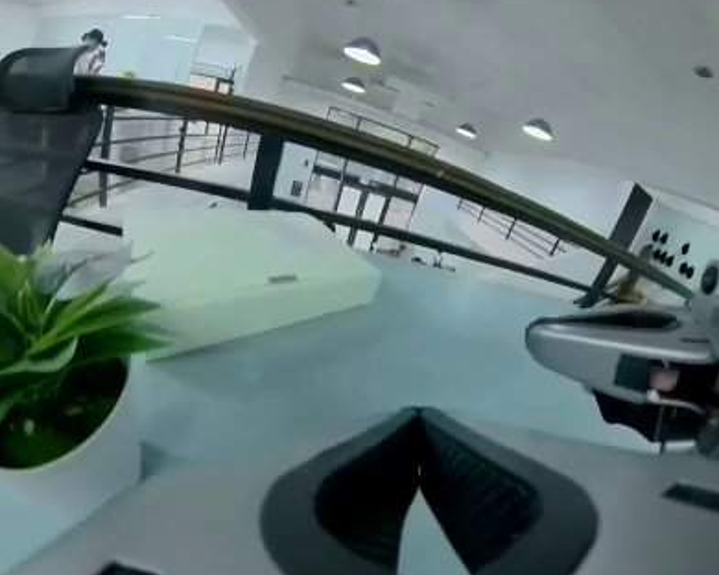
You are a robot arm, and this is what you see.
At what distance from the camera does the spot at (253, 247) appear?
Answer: 36.3 cm
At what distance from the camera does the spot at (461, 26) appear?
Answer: 305.4 cm
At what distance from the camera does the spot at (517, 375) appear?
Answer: 37.5 cm
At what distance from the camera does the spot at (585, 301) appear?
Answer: 103.3 cm
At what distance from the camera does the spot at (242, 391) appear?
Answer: 24.8 cm
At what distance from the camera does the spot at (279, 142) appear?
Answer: 63.8 cm
